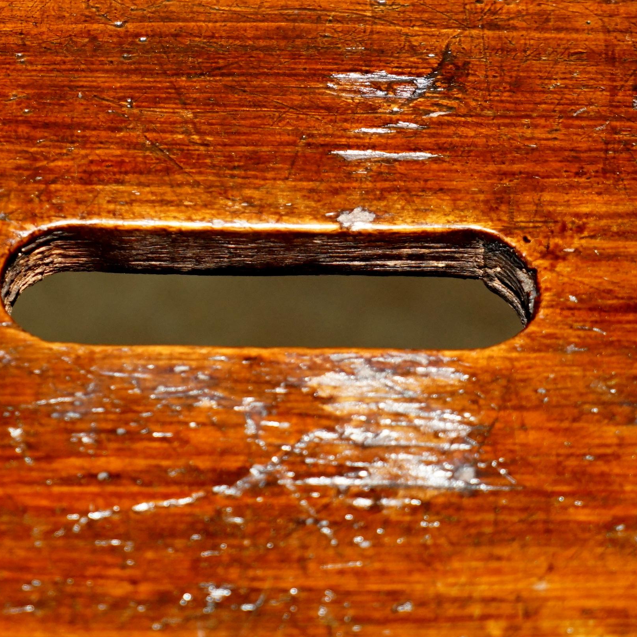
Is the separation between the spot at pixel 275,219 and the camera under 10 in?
yes
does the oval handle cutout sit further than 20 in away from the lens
no
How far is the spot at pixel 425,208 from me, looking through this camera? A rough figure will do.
about 7 in
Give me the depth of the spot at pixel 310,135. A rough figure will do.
about 7 in
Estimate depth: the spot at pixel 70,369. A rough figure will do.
about 6 in
